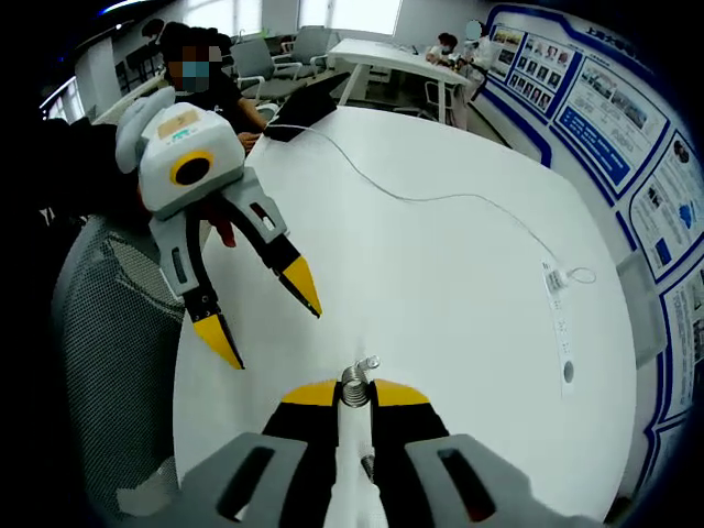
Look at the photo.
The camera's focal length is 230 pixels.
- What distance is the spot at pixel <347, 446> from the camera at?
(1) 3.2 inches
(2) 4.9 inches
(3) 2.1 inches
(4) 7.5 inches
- 4
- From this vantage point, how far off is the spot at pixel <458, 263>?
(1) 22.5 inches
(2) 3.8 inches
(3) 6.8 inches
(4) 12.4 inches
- 4
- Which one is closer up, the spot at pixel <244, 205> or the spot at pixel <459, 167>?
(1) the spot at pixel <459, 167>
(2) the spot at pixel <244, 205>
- 2
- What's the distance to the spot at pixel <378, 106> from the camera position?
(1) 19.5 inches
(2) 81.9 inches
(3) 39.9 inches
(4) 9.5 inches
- 2
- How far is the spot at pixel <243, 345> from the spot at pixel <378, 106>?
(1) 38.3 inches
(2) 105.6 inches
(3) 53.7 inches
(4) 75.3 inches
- 2
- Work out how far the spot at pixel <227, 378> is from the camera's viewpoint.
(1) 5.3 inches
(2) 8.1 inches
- 2
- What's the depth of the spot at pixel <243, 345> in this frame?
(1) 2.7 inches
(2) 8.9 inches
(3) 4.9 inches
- 2
